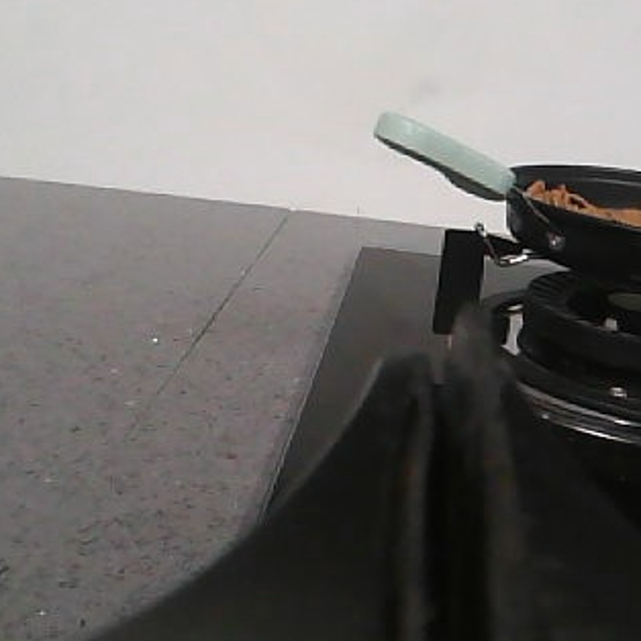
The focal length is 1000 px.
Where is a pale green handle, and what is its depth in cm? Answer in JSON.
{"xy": [466, 166], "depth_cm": 39.3}
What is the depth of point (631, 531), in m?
0.082
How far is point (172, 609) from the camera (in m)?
0.064
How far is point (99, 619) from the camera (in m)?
0.276
